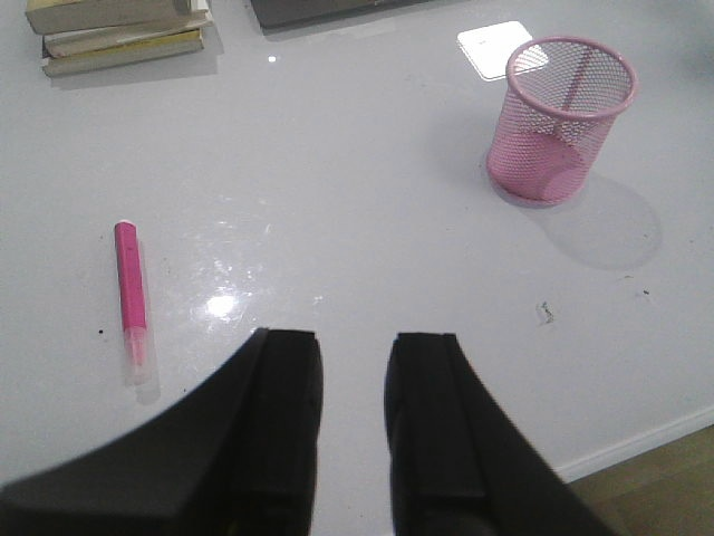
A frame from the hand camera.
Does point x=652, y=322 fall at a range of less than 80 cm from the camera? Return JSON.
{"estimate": true}
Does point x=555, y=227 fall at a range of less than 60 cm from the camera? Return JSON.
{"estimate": true}
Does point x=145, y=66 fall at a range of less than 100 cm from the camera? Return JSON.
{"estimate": true}
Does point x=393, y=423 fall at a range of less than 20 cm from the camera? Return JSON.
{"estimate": true}
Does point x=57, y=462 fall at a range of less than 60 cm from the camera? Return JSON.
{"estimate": true}
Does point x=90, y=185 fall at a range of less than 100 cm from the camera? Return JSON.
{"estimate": true}
